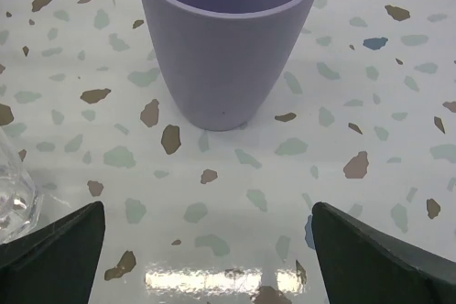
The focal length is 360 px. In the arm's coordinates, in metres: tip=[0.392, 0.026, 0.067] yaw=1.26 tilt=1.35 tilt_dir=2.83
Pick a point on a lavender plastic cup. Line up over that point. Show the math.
Lavender plastic cup: pixel (226, 5)
Spot straight below the gripper: (207, 246)
Offset right in the picture ≈ 0.011 m
Offset up in the picture ≈ 0.124 m
Picture right, in the arm's axes = (cos(yaw), sin(yaw)) = (cos(1.26), sin(1.26)) = (0.306, 0.952)
Picture up, in the arm's axes = (-sin(yaw), cos(yaw)) = (-0.952, 0.306)
Move = offset right * picture right + offset up * picture up = 0.011 * (0.306, 0.952) + 0.124 * (-0.952, 0.306) = (-0.115, 0.048) m
Target = tip + move = (0.392, 0.026) + (-0.115, 0.048) = (0.277, 0.074) m
Length of the move = sqrt((-0.115)^2 + 0.048^2) = 0.125 m
Lined up already (within 0.02 m)? 0.125 >= 0.02, so no
